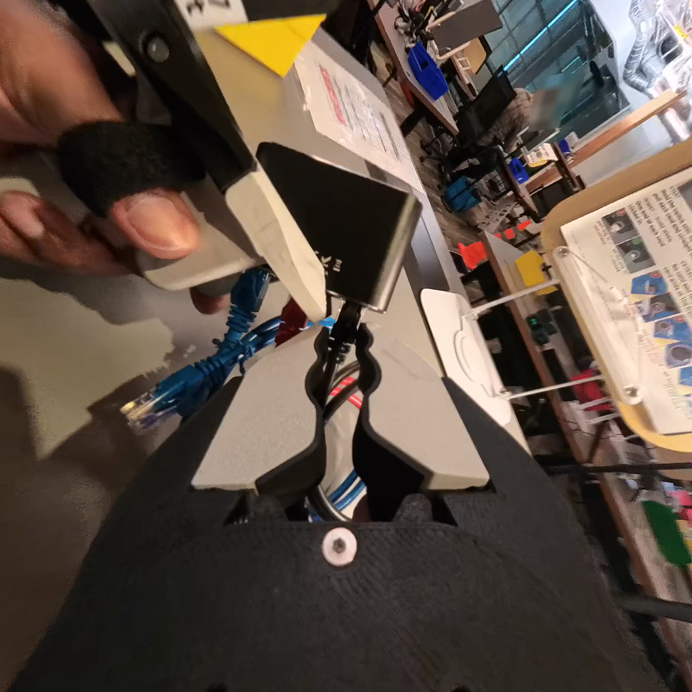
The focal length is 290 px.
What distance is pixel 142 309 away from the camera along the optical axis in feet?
0.579

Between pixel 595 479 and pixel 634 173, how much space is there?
1.470 meters

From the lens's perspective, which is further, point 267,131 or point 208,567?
point 267,131

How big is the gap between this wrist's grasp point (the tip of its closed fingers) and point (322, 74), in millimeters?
531

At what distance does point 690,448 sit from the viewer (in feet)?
1.065

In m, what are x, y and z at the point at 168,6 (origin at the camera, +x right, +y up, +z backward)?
(-0.052, 0.100, -0.085)

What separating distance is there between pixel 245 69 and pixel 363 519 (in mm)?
481

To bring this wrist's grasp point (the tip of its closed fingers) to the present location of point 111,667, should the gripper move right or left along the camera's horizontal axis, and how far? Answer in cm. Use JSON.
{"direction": "left", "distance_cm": 3.0}

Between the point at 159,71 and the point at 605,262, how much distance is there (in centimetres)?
48.3

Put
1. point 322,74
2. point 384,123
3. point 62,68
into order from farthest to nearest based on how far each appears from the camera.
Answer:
1. point 384,123
2. point 322,74
3. point 62,68

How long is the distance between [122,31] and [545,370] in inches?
65.05

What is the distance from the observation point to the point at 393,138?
57.3 centimetres

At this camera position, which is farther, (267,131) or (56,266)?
(267,131)

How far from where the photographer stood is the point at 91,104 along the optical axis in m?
0.086

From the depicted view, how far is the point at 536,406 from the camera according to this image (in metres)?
1.442

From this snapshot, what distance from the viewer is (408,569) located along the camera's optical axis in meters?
0.047

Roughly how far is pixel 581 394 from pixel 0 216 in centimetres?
190.6

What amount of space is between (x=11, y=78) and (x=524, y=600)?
173mm

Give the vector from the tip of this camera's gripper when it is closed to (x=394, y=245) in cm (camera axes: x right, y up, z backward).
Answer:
(2.1, 3.3, 2.3)

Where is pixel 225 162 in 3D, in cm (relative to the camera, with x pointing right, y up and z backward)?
(-3.8, 5.8, -9.2)

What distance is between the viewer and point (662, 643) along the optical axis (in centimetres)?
124.8

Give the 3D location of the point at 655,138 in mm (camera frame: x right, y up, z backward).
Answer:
(5002, 3353, -4694)

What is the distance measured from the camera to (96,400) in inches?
5.81

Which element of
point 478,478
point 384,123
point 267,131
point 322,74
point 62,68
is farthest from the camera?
point 384,123

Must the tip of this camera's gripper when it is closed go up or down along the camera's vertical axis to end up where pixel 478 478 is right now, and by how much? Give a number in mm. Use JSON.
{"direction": "down", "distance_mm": 38}

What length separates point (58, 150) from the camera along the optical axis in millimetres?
84

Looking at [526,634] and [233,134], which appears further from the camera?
[233,134]
